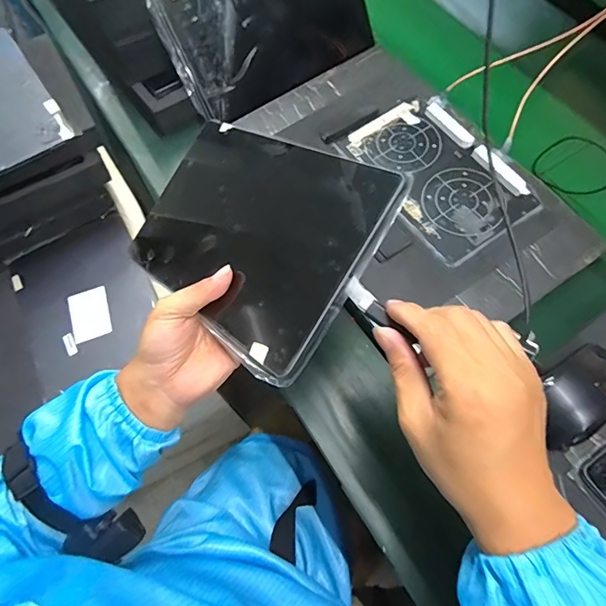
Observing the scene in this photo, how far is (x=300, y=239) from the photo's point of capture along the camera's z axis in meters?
0.33

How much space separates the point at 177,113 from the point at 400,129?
282mm

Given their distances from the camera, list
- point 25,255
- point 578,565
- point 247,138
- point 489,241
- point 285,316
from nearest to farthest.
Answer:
1. point 578,565
2. point 285,316
3. point 247,138
4. point 489,241
5. point 25,255

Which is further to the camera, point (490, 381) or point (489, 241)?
point (489, 241)

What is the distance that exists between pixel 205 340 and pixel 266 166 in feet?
0.53

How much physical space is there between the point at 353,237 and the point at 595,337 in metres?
0.28

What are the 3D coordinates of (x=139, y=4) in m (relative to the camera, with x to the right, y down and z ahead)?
(-0.184, -0.336, 0.478)

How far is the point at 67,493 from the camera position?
351 mm

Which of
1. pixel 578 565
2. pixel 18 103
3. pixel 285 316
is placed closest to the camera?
pixel 578 565

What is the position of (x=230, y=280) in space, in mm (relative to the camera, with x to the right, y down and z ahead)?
(-59, -18, 345)

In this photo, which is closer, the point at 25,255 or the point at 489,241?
the point at 489,241

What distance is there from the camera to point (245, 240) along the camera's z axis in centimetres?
36.0

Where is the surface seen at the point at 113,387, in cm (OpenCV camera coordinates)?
(-16.4, 7.3, 36.7)

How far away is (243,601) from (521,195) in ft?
1.62

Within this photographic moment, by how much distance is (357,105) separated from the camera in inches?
20.72

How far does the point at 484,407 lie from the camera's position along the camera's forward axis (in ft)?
0.74

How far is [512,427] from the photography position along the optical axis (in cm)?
22.7

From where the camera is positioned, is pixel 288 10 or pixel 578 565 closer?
pixel 578 565

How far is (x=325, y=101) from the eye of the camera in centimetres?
53.8

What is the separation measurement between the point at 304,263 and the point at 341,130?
0.874 ft

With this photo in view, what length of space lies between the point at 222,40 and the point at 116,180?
0.946 feet

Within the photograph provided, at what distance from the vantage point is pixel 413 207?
1.530ft

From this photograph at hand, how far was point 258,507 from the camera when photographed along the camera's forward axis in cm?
53.7
